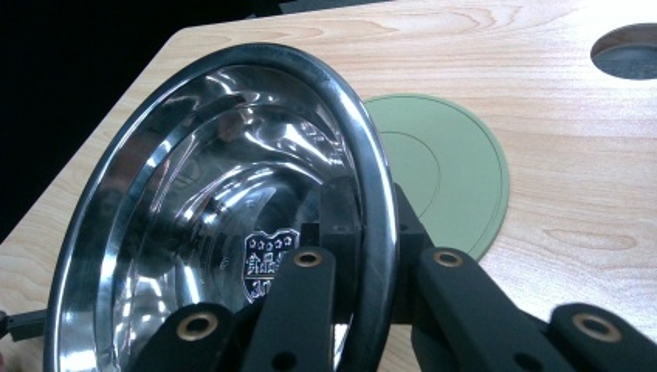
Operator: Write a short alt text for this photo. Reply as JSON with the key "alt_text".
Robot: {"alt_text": "A black gripper holding a shiny metal bowl by its rim above a wooden table with a round green mat"}
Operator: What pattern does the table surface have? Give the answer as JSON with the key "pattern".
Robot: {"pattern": "wood grain"}
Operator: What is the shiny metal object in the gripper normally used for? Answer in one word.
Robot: Holding
Operator: Work out how far the round green mat at x=450, y=169 is from the camera's viewpoint.
Robot: 0.211 metres
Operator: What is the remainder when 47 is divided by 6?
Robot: The remainder is 5, because 6 times 7 is 42 and 47 minus 42 is 5.
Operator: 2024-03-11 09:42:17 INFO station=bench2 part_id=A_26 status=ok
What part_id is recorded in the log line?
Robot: The part_id is A_26.
Operator: What distance is the bowl at x=209, y=216 from the camera at?
Robot: 0.177 metres
Operator: What's the depth of point x=429, y=216 in this frame?
Robot: 0.200 metres
